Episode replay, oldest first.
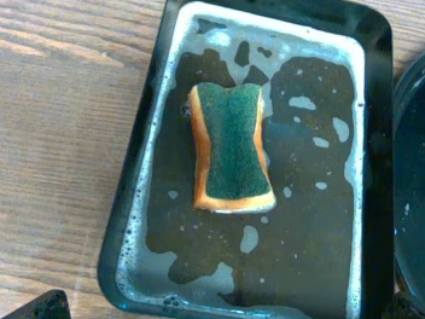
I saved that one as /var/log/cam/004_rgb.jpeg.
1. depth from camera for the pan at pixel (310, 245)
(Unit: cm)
28.3
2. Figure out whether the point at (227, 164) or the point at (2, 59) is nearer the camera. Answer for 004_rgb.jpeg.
point at (227, 164)
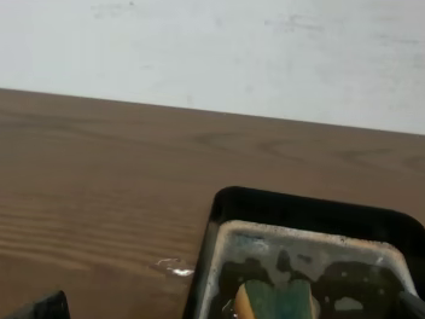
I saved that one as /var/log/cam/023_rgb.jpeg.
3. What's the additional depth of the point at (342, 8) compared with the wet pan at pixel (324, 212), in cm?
15.6
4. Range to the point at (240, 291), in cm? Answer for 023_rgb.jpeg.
26.9
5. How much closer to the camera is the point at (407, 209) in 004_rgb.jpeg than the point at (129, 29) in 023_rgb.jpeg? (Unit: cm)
23.0
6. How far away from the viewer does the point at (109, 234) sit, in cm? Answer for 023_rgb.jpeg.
35.1
